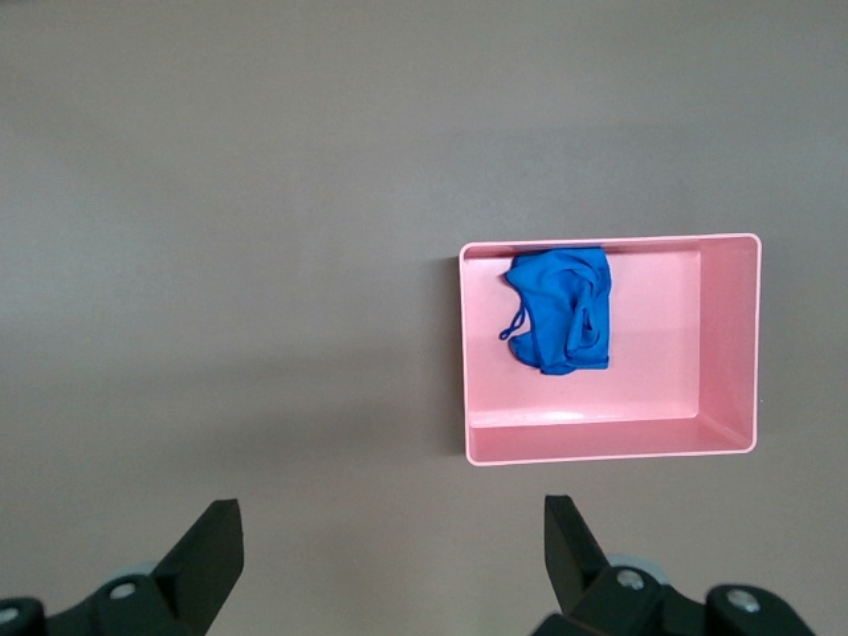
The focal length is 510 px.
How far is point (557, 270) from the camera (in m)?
0.59
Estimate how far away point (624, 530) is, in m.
0.68
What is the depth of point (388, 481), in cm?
67.1
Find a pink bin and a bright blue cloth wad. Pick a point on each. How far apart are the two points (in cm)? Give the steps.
Pink bin: at (676, 394), depth: about 66.3 cm
Bright blue cloth wad: at (563, 285), depth: about 60.3 cm
Difference across the image: about 21.3 cm
Depth difference = 66.3 - 60.3 = 6.0 cm
Straight-line distance = sqrt(difference across the image^2 + depth difference^2) = sqrt(21.3^2 + 6.0^2) = 22.1 cm
